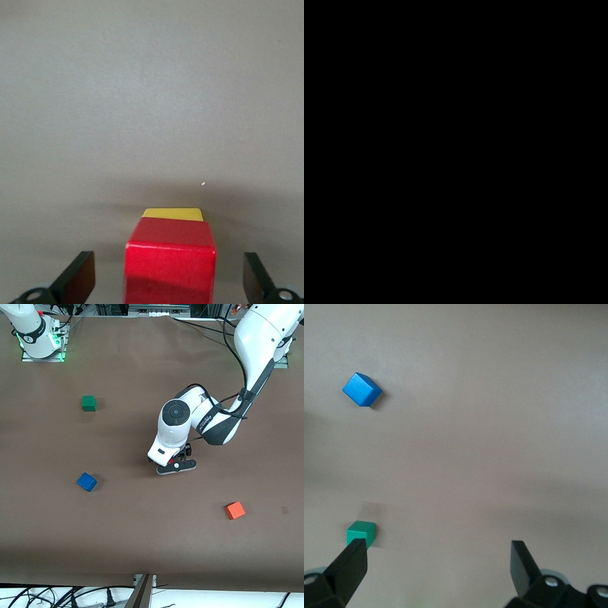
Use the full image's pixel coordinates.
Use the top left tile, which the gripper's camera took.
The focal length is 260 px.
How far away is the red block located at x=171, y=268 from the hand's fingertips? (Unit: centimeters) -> around 2.1 centimeters
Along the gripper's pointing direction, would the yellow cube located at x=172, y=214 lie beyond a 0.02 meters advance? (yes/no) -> yes
